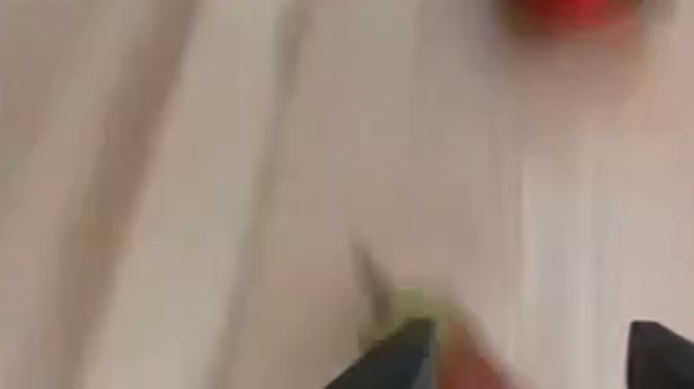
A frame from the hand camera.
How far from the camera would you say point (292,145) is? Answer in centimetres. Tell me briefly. The range from the camera to point (292,145) is 29.0 centimeters.
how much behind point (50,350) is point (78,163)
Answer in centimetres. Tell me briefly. Along the optical axis, point (78,163) is offset behind point (50,350) by 4.0 centimeters.
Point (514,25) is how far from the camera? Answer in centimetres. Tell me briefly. Seen from the camera, point (514,25) lies at a depth of 31.3 centimeters.
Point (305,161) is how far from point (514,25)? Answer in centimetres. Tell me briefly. The Euclidean distance from point (514,25) to point (305,161) measures 11.2 centimeters.
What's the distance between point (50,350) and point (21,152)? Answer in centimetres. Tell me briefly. Measured in 3D, the distance from point (50,350) to point (21,152) is 8.6 centimeters.
